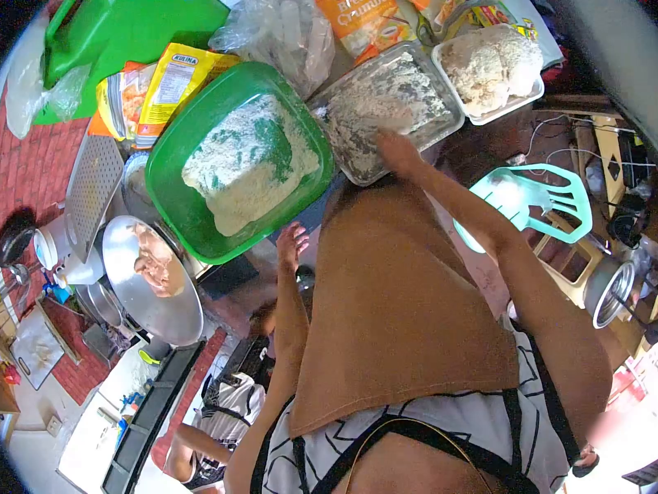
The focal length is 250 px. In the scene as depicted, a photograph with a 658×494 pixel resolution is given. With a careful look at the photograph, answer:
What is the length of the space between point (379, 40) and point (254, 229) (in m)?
0.53

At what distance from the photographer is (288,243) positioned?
66.1cm

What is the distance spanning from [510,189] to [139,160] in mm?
1349

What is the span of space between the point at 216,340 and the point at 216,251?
1581 mm

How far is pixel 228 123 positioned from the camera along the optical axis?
49.3 centimetres

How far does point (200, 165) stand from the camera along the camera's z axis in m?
0.54

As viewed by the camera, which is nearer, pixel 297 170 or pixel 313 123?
pixel 313 123

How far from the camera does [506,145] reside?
110.1 cm

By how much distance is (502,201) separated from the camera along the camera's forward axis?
3.042ft

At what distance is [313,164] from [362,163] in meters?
0.17

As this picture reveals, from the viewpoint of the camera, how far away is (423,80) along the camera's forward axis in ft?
1.68

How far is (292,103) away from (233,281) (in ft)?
5.26

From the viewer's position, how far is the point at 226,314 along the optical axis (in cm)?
188.0

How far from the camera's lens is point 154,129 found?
397 millimetres

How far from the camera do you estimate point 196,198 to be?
561 millimetres

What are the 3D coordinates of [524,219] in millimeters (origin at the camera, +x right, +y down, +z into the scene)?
(953, -145, 961)

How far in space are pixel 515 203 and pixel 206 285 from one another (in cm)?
204.4

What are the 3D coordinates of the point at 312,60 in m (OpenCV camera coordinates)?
(-0.038, -0.370, 0.401)

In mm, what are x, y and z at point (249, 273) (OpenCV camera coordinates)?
(-562, 187, 1718)
